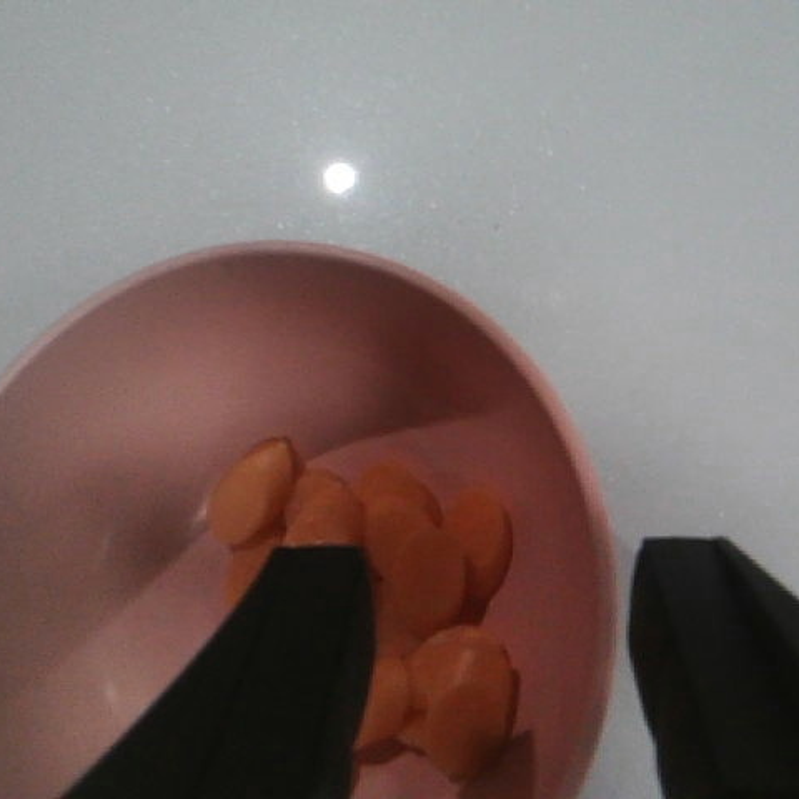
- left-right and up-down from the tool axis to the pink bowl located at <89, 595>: Left 9.6 centimeters, down 4.5 centimeters.
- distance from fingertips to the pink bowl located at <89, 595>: 12.5 centimeters.
